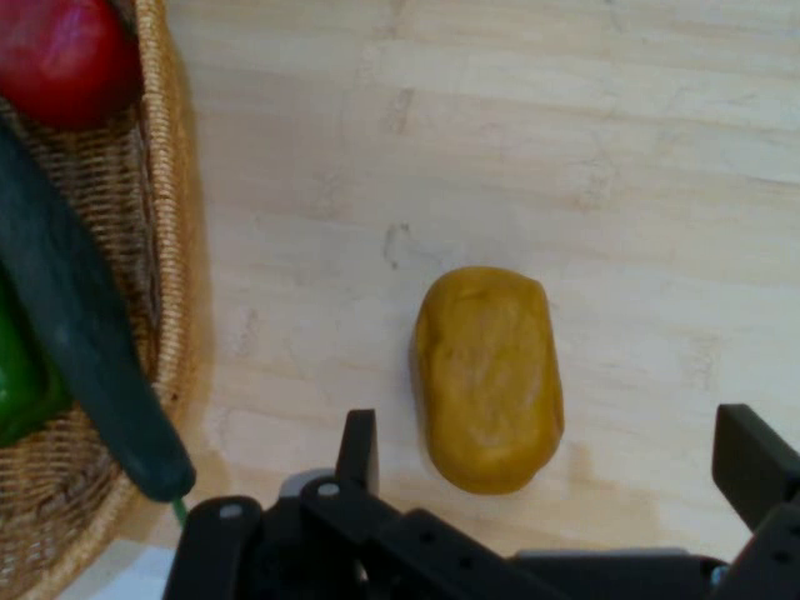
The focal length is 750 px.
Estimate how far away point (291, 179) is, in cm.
36.9
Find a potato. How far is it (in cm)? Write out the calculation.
Position in the image: (484, 346)
Opposite edges: (471, 268), (506, 492)
Apparent size = sqrt((506 - 471)^2 + (492 - 268)^2) = 227 px
Actual size: about 8.9 cm
Distance = focal length * actual size / apparent size = 750 * 8.9 / 227 = 29.4 cm
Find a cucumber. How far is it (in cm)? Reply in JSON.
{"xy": [56, 269], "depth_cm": 29.8}
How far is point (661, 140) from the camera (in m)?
0.346
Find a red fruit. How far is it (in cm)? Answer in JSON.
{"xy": [70, 69], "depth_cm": 33.2}
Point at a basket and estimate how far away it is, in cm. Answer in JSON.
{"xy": [65, 494], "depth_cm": 35.2}
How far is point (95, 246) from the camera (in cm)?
31.6
